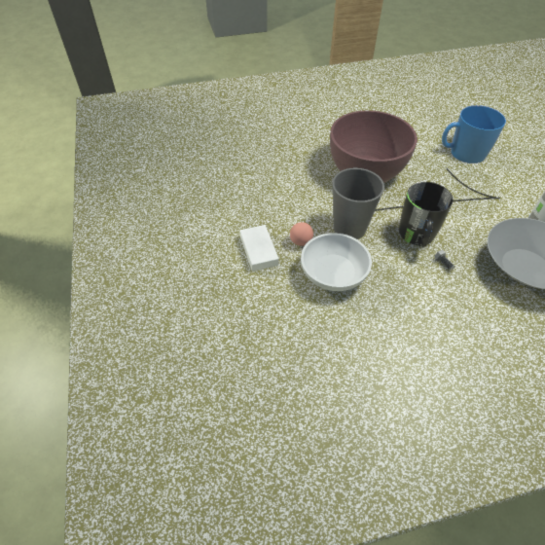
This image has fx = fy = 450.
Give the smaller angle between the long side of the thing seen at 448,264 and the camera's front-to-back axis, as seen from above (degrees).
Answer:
26
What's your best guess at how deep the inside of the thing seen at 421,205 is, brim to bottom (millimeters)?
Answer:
84
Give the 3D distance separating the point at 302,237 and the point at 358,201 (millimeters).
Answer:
118
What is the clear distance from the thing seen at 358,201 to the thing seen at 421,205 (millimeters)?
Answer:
45
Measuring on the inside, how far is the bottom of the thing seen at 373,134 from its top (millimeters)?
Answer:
87
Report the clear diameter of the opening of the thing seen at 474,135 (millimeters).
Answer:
88
